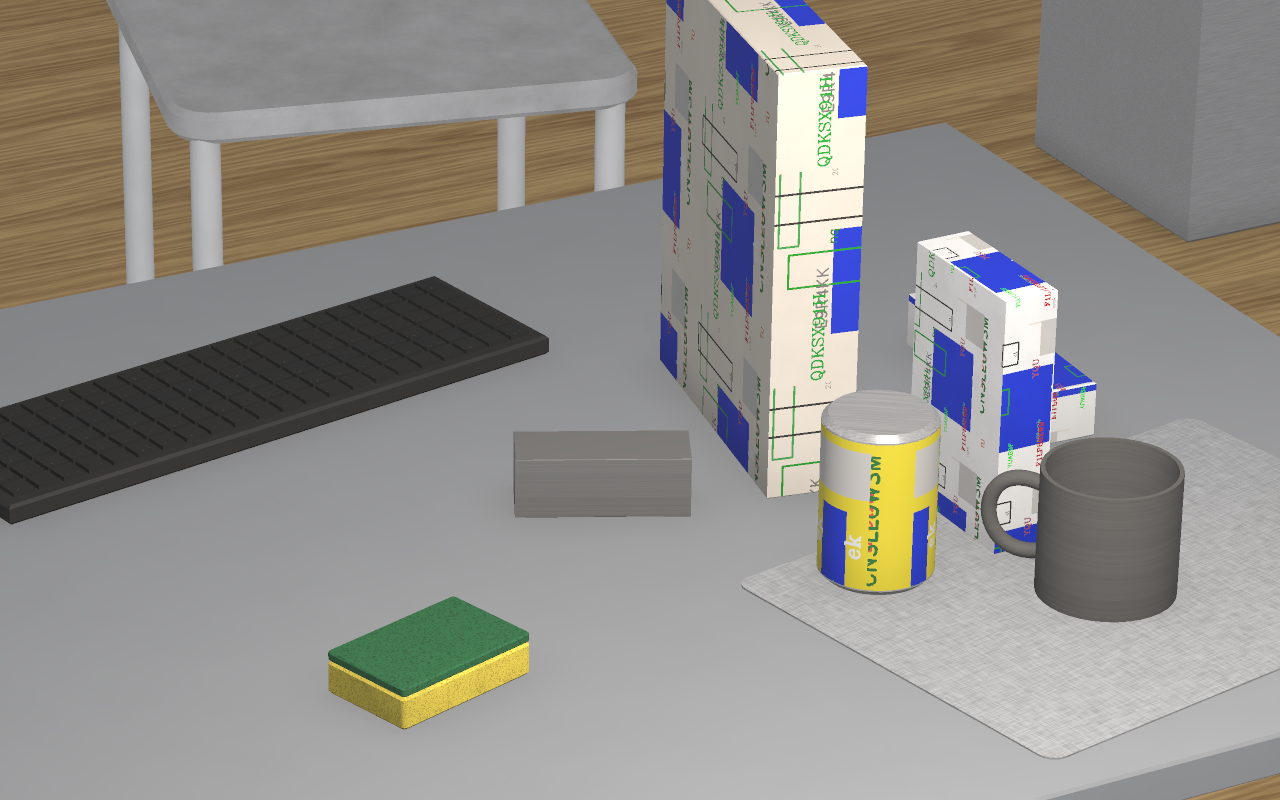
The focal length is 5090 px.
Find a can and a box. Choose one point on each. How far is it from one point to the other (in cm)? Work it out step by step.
Can: pixel (878, 491), depth ≈ 312.8 cm
Box: pixel (984, 376), depth ≈ 318.2 cm
Offset across the image ≈ 9.9 cm
Depth offset = 318.2 - 312.8 = 5.4 cm
Total distance = √(offset across the image² + depth offset²) = √(9.9² + 5.4²) = 11.3 cm
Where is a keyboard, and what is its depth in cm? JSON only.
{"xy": [248, 392], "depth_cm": 338.0}
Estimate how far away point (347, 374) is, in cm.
341.0
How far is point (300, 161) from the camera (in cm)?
568.9
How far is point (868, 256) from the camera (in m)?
3.642
